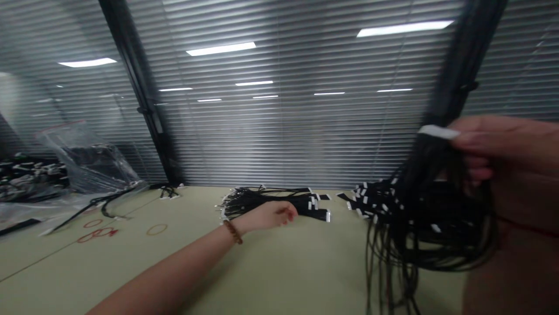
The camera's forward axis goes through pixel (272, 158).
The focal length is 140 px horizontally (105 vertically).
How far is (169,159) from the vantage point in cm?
63.8

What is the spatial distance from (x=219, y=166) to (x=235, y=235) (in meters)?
0.491

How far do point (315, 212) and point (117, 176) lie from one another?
30.92 inches

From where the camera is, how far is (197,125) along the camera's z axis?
60.6 centimetres

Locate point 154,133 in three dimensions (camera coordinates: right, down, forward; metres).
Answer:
(-0.499, -0.142, 0.586)

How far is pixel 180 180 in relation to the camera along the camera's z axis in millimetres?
681

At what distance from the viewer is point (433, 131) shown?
10.5cm

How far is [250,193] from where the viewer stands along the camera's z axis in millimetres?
524

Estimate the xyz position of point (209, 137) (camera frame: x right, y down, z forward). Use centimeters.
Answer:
(-28.6, -13.0, 63.0)

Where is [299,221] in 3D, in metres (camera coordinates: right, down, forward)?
(0.064, 0.197, 0.330)

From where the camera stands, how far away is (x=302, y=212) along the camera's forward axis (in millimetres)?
419

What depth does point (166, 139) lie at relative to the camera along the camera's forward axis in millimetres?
613

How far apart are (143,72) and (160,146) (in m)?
0.365

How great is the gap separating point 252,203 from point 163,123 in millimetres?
572

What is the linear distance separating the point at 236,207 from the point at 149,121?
57.6cm

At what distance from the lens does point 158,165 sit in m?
0.739

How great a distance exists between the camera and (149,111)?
0.555 m
